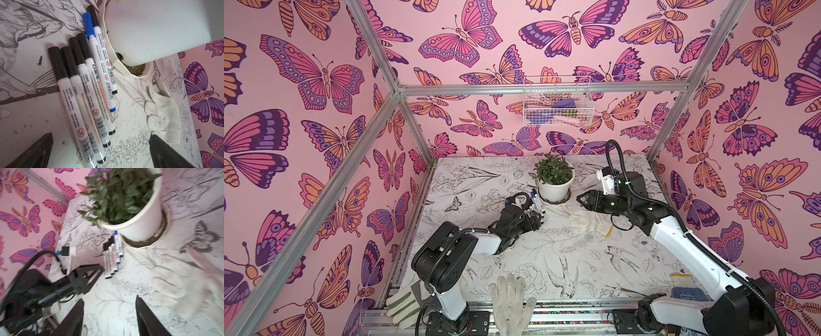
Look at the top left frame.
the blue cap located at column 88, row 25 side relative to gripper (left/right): Left
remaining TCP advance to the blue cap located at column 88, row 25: 0.110 meters
